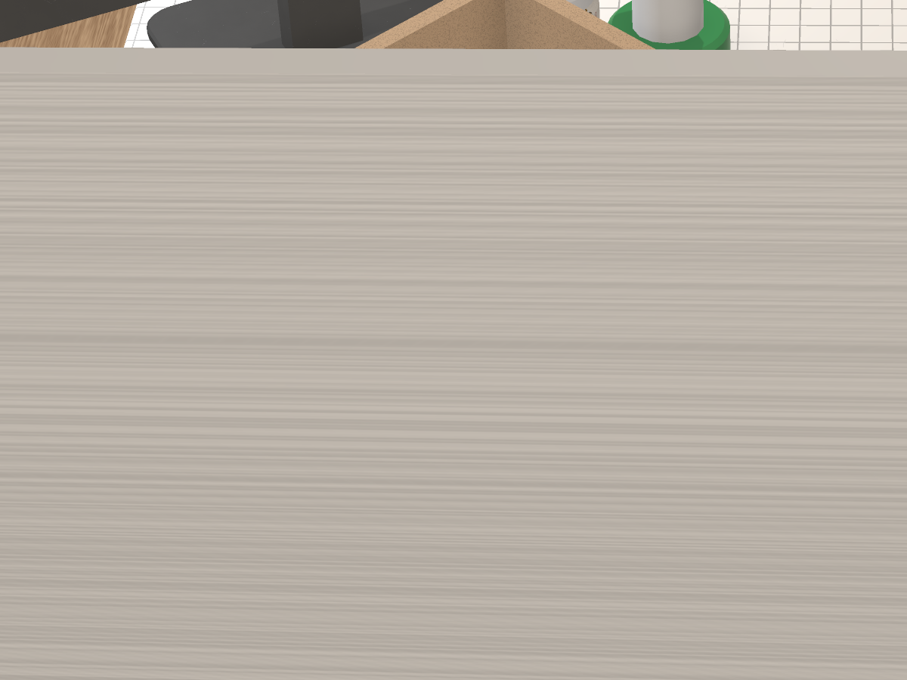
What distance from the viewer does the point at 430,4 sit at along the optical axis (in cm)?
248.7

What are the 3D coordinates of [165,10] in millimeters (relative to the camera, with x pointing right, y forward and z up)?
(-217, 2502, 249)

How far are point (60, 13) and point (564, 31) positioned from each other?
0.447 m

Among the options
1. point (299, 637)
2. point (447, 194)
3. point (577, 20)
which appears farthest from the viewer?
point (577, 20)

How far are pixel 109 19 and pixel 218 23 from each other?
4.168ft

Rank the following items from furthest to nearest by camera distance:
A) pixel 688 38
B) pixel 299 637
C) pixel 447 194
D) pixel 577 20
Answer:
pixel 688 38
pixel 577 20
pixel 299 637
pixel 447 194

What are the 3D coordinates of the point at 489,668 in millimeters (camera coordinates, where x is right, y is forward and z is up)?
(18, 1697, -168)

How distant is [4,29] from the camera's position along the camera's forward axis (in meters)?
2.354

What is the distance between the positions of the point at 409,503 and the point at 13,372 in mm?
204

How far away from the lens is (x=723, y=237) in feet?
4.955

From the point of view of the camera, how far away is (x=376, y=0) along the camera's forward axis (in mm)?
2496

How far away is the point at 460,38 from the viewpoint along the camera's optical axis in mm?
2113

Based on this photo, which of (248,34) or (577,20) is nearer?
(577,20)

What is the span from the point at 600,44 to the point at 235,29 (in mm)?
484

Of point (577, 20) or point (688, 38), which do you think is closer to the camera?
point (577, 20)

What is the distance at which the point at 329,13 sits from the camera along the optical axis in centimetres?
242.8

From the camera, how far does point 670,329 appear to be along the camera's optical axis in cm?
154.7

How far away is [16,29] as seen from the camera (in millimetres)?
2358

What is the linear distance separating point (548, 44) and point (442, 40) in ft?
0.223

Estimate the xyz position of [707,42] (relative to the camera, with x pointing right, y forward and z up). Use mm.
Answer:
(182, 2381, 213)

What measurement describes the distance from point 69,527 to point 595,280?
1.027ft

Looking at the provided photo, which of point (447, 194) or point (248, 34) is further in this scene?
point (248, 34)

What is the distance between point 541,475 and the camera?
5.287 ft
